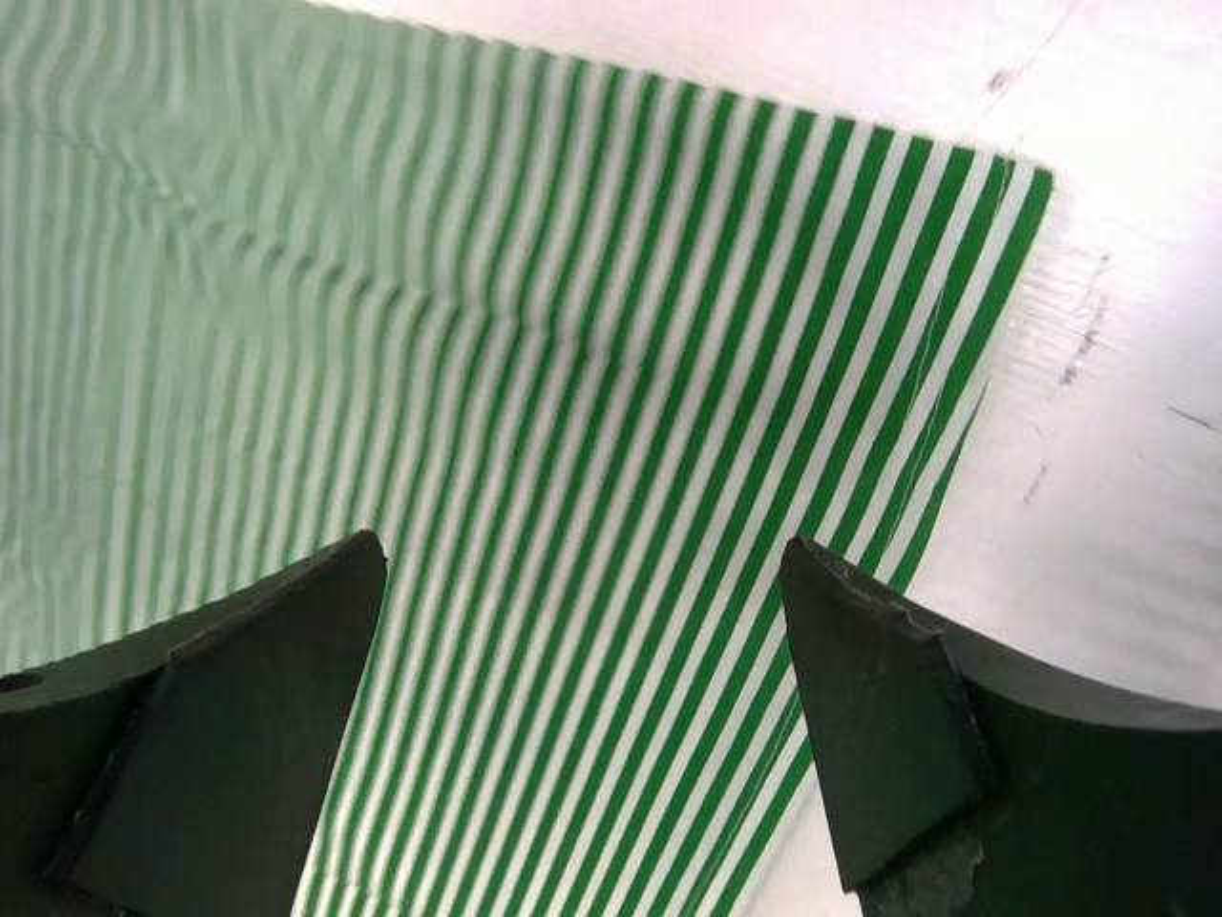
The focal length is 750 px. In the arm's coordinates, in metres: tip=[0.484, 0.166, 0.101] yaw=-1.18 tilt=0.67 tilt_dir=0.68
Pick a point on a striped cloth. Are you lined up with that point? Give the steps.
Striped cloth: at (480, 287)
Spot straight below the gripper: (645, 465)
Offset right in the image ≈ -0.049 m
Offset up in the image ≈ 0.050 m
Image right, in the arm's axes = (cos(yaw), sin(yaw)) = (cos(-1.18), sin(-1.18)) = (0.381, -0.925)
Image up, in the arm's axes = (-sin(yaw), cos(yaw)) = (0.925, 0.381)
Move = offset right × image right + offset up × image up = -0.049 × (0.381, -0.925) + 0.050 × (0.925, 0.381) = (0.028, 0.064) m
Goal = tip + move = (0.484, 0.166) + (0.028, 0.064) = (0.512, 0.230) m
Distance to move = √(0.028² + 0.064²) = 0.070 m
Lined up (within 0.02 m)? 0.070 ≥ 0.02, so no
